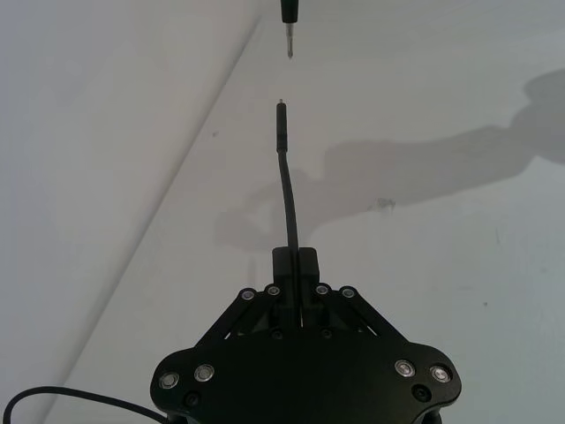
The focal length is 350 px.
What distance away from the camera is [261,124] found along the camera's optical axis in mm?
531

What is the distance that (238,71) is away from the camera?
2.140ft

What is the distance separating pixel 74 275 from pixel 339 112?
40.3cm

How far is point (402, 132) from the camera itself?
1.431 feet

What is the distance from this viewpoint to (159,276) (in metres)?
0.417

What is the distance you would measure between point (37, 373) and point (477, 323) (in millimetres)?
441

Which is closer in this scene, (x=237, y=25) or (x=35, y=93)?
(x=35, y=93)

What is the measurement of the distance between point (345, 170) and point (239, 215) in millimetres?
140

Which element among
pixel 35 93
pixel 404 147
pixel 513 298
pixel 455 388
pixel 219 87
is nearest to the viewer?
pixel 455 388

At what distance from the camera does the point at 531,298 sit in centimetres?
28.0

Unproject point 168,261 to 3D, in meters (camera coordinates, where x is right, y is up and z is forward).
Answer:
(-0.139, -0.059, 0.426)

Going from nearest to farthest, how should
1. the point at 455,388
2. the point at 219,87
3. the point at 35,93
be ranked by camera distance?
the point at 455,388 < the point at 35,93 < the point at 219,87

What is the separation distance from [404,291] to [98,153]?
0.383 meters

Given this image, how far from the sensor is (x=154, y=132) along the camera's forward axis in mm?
506

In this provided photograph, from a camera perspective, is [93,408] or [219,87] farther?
[219,87]

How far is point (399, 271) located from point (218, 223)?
22.3cm

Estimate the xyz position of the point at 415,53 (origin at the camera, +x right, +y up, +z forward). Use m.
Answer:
(0.207, 0.248, 0.535)

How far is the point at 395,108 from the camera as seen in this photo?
46.9 centimetres

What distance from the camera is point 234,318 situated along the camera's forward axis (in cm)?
13.8

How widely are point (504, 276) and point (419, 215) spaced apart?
0.093 m

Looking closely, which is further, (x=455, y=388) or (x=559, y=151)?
(x=559, y=151)

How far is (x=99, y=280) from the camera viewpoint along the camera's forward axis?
0.440 metres

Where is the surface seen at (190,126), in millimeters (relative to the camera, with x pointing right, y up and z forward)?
(-153, 145, 579)
